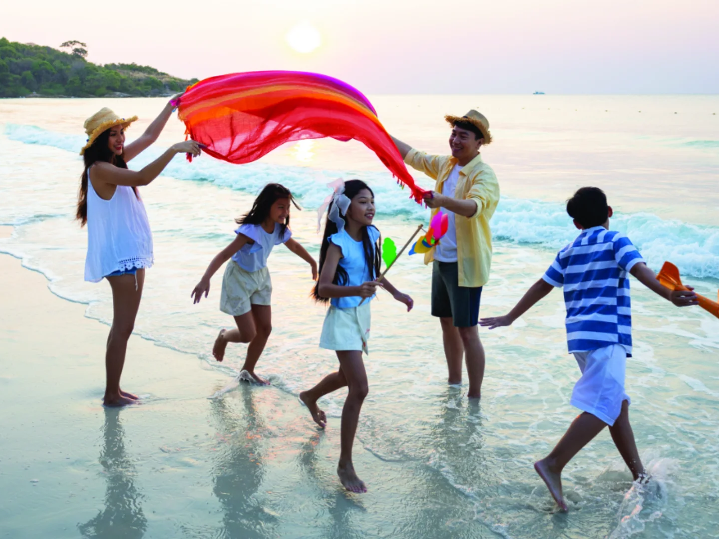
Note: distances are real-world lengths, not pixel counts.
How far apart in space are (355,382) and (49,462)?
6.16 ft

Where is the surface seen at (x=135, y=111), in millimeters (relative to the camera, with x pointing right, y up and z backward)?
(-21716, 15376, -69754)

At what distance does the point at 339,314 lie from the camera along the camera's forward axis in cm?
394

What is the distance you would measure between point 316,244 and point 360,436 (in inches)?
276

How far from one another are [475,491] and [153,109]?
77.4 meters

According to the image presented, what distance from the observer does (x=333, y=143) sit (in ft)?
114

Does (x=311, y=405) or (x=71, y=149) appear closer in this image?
(x=311, y=405)

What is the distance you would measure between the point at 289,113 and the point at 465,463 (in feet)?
8.62

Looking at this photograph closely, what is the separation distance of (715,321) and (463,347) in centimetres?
342

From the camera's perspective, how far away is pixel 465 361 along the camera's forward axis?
19.0ft

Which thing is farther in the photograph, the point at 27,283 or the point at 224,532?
the point at 27,283

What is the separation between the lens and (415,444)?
178 inches

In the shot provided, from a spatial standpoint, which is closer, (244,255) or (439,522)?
(439,522)

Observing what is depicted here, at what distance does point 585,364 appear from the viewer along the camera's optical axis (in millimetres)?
3718

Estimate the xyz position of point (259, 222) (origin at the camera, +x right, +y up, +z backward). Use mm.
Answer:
(-734, 344, -5224)

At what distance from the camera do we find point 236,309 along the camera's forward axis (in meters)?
5.32

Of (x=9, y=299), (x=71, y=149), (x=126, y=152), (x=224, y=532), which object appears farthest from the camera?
(x=71, y=149)

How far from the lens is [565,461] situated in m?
3.66

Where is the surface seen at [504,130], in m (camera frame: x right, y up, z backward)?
(9.52, 9.13, -45.52)

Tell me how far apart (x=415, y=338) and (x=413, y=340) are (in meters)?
0.06

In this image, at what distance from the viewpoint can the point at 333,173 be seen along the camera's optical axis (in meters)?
22.7

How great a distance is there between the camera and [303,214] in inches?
582

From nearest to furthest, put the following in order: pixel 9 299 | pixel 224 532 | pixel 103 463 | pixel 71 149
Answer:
1. pixel 224 532
2. pixel 103 463
3. pixel 9 299
4. pixel 71 149
